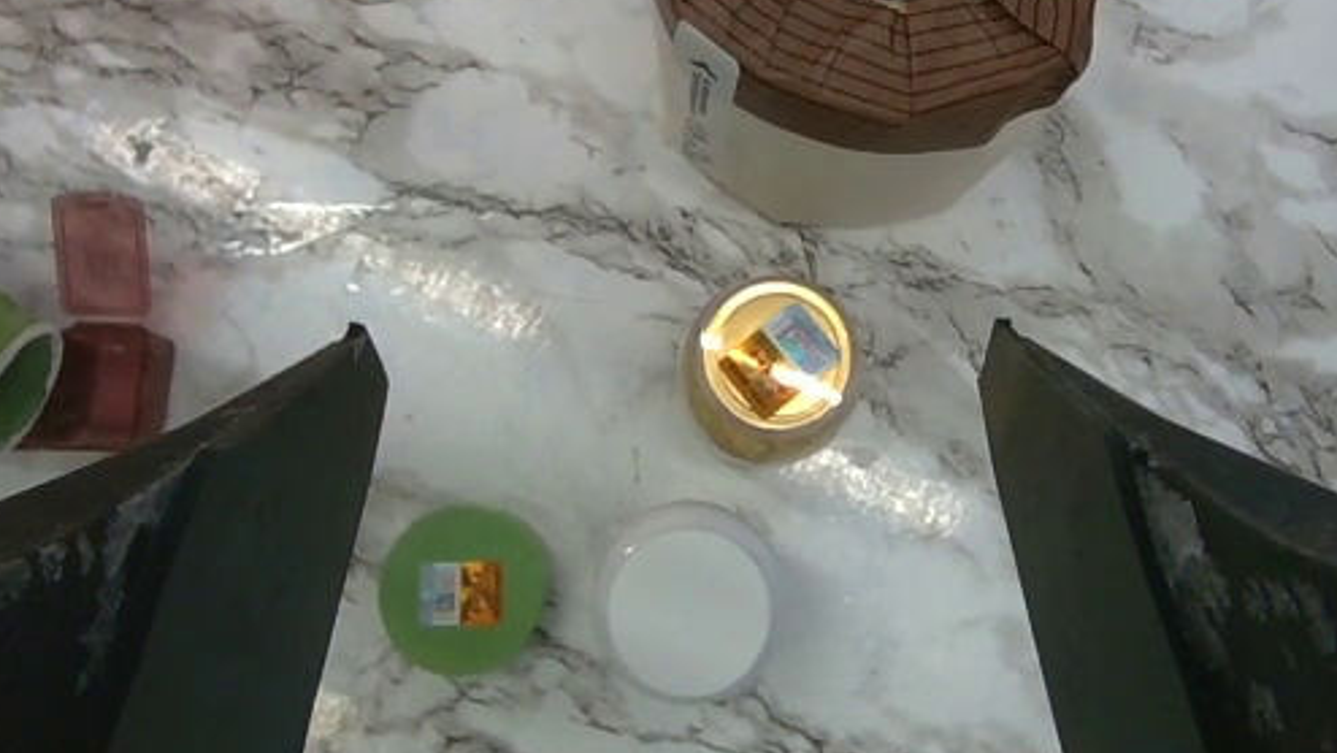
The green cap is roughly 49 mm across.
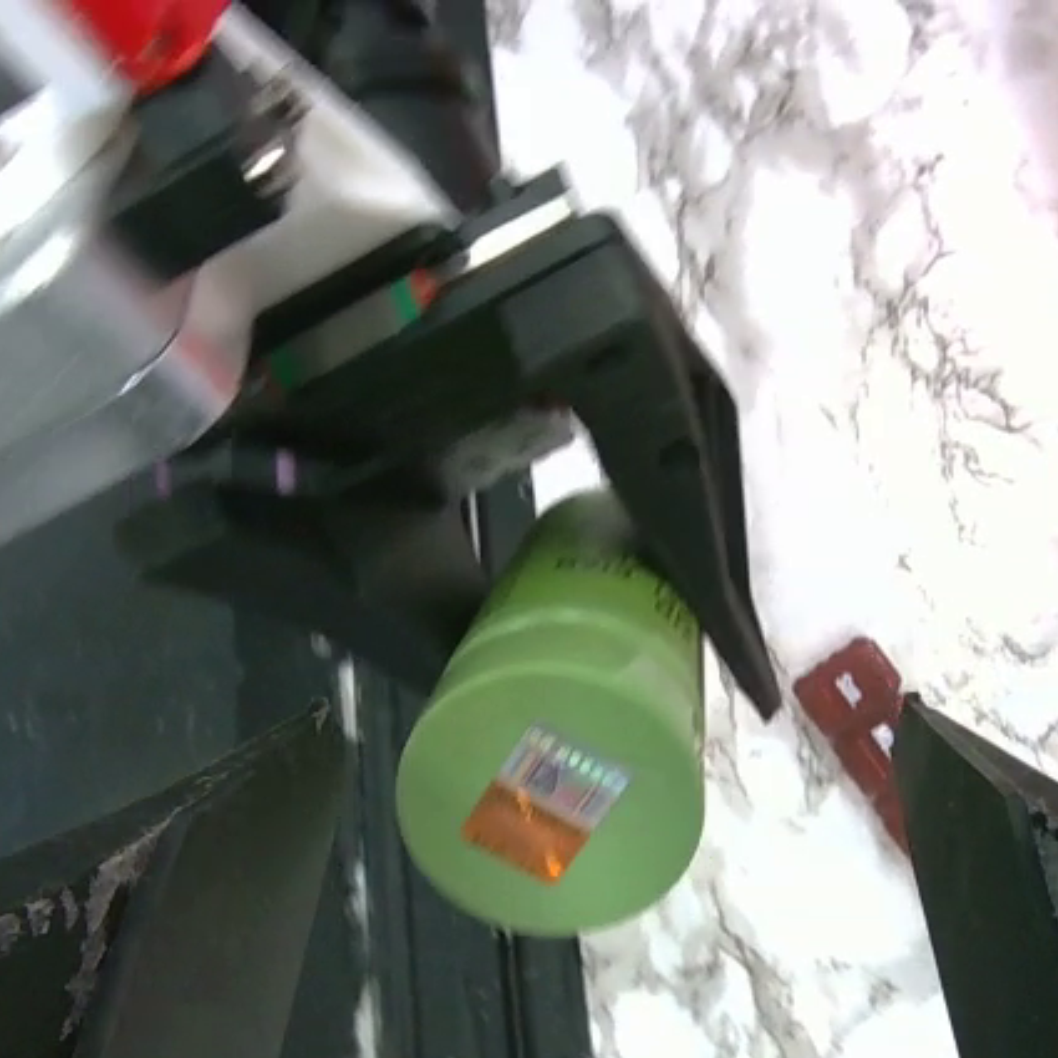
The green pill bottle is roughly 47 mm across.
